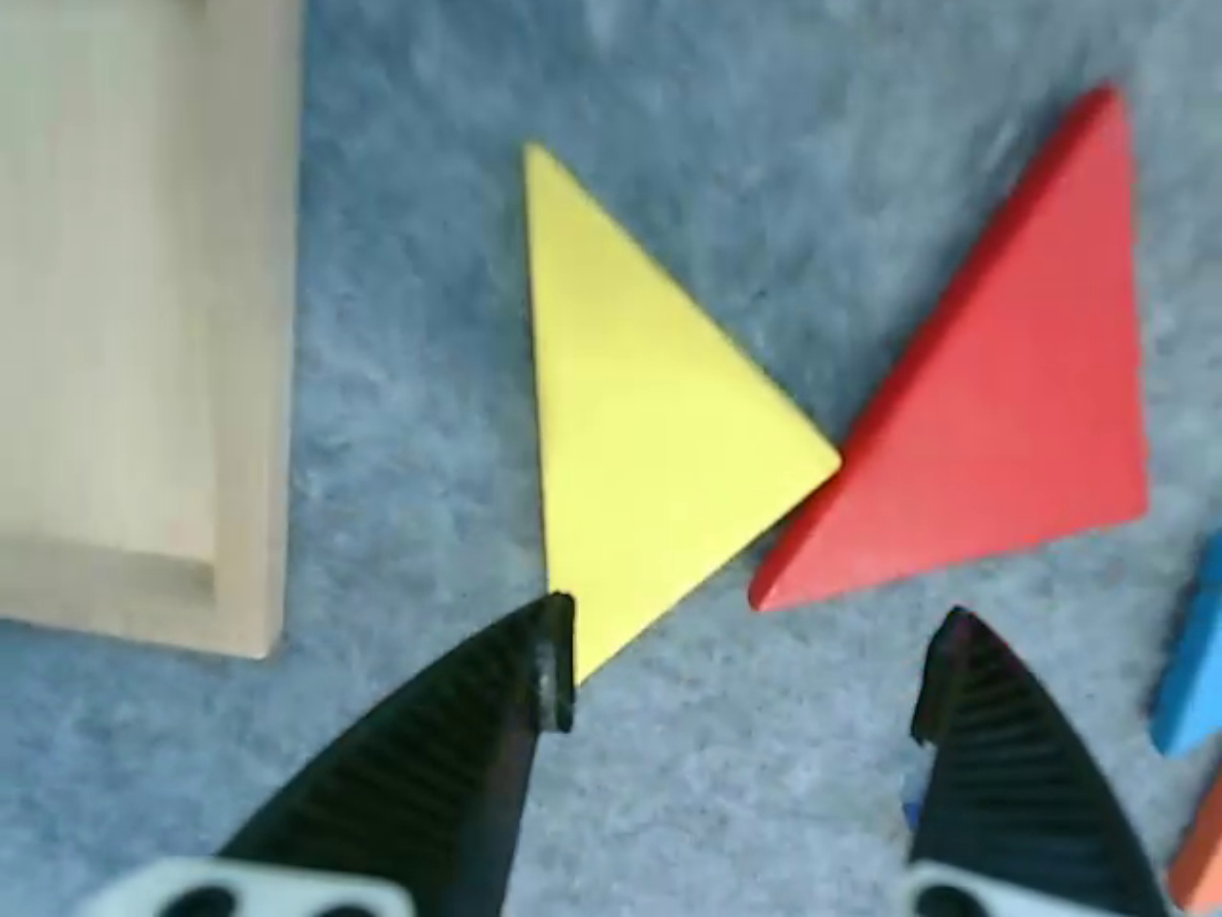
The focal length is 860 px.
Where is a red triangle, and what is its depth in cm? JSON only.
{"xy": [999, 444], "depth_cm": 14.0}
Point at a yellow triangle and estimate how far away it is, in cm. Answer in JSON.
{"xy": [676, 449], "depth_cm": 14.2}
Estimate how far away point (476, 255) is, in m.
0.138
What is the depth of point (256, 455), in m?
0.145
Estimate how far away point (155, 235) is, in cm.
13.7
